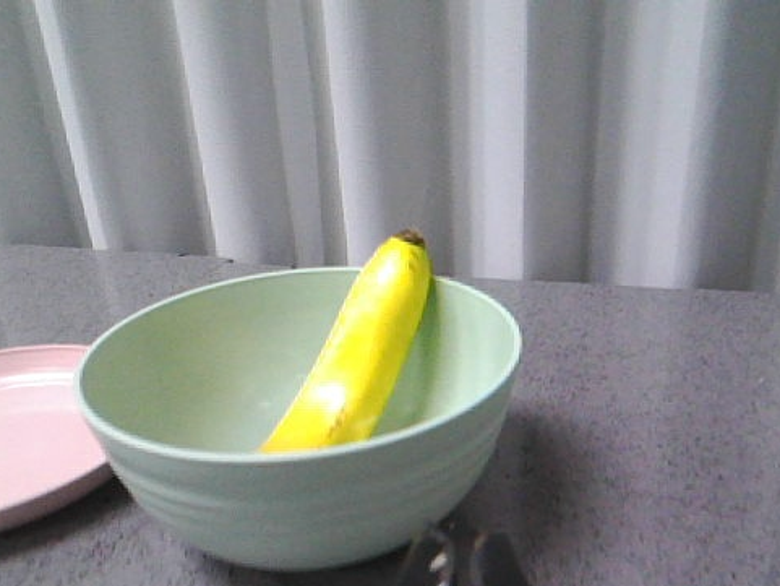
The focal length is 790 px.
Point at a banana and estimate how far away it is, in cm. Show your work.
Location: (339, 405)
Endpoints: (327, 335), (398, 375)
Size in the image = sqrt((398 - 327)**2 + (375 - 335)**2) = 81 px
True size ~ 4.1 cm
Distance = focal length * true size / size in the image = 790 * 4.1 / 81 = 40.0 cm
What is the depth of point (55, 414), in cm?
48.5
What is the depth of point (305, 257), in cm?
76.7
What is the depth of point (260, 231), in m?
0.760
